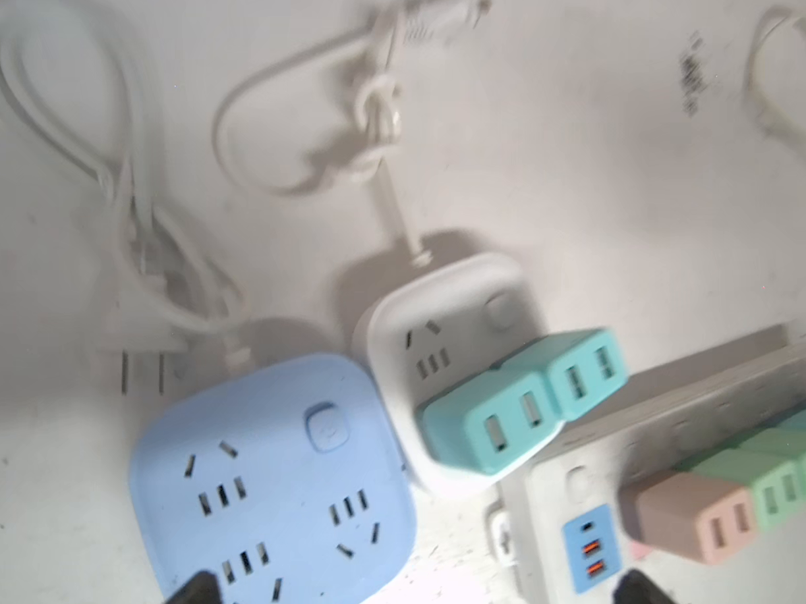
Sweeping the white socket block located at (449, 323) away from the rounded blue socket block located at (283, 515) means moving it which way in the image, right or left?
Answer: right
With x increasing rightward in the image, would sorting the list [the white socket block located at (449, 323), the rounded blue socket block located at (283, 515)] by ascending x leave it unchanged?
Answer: no
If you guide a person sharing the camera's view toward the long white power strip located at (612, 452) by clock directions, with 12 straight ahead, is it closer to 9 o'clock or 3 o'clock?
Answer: 3 o'clock
